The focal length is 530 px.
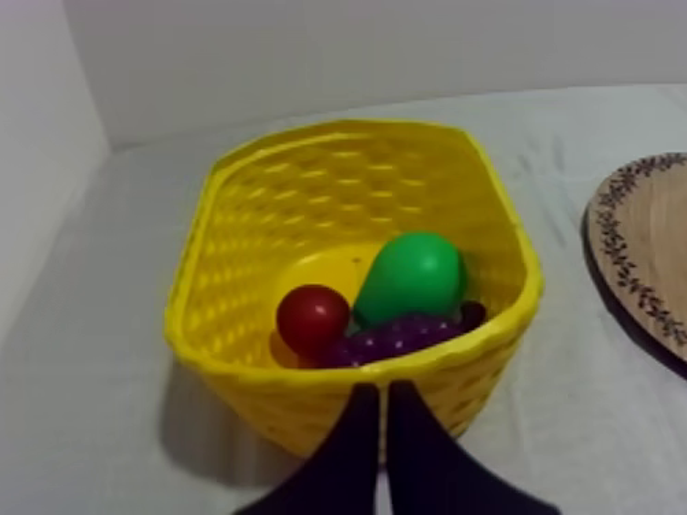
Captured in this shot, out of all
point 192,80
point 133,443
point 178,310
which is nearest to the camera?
point 178,310

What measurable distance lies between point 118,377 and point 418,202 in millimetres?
258

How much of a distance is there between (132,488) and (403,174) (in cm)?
28.5

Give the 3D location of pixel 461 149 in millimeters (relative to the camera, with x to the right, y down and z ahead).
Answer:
(77, -71, 340)

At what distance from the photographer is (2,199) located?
1.427 ft

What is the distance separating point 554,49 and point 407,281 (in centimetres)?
43.7

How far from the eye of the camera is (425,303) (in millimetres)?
314

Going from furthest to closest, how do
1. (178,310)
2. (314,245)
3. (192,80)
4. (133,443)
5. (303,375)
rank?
(192,80) → (314,245) → (133,443) → (178,310) → (303,375)

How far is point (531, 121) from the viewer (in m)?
0.55

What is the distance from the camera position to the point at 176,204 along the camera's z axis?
0.53 metres

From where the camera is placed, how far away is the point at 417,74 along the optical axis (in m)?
0.60

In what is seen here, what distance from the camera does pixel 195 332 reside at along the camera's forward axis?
269 mm

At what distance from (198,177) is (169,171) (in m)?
0.05

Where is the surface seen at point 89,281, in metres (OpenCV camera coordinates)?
(-0.237, 0.022, 0.456)

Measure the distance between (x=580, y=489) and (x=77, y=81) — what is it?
66.4cm

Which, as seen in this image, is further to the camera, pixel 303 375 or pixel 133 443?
pixel 133 443

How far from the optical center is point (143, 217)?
1.709 ft

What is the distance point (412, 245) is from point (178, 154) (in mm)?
395

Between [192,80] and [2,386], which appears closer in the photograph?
[2,386]

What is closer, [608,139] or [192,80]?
[608,139]

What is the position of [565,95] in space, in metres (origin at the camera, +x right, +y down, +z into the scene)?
(0.268, -0.199, 0.584)

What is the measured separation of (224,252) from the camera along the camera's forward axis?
0.34 metres

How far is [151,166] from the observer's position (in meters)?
0.60
